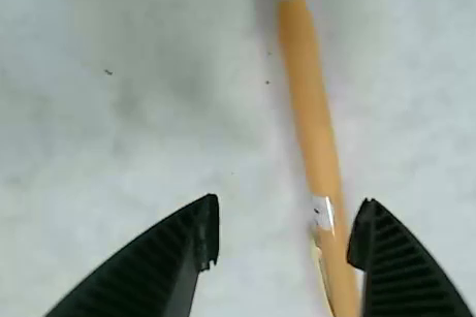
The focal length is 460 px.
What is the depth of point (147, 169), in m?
0.165
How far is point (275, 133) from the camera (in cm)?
16.9
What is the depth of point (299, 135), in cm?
16.6
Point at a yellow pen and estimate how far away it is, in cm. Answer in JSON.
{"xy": [307, 108], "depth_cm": 16.0}
